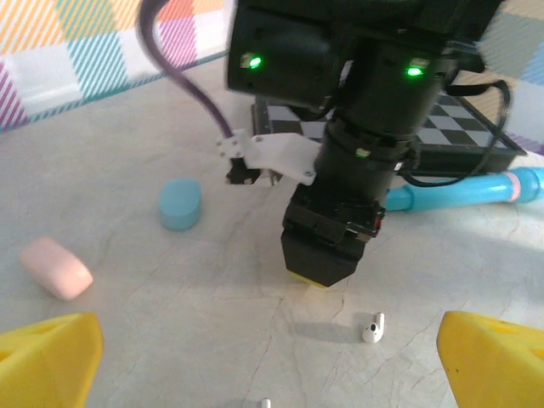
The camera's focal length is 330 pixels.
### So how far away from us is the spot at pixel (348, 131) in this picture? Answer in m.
0.209 m

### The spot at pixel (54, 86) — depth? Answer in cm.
49.2 cm

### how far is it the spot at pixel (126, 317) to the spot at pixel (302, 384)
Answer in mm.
144 mm

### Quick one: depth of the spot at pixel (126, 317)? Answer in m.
0.262 m

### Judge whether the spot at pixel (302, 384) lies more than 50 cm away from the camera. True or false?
false

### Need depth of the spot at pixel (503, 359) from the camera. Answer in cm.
6.7 cm

